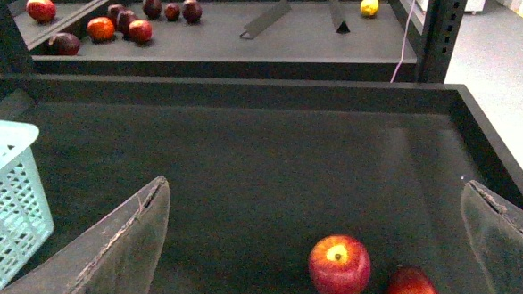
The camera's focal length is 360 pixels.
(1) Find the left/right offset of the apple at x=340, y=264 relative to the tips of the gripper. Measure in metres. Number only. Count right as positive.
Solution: 0.061
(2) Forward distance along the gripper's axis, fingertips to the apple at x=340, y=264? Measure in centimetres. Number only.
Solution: 21.9
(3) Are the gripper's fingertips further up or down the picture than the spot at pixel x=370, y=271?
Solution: up
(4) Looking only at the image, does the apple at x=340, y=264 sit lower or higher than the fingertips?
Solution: lower
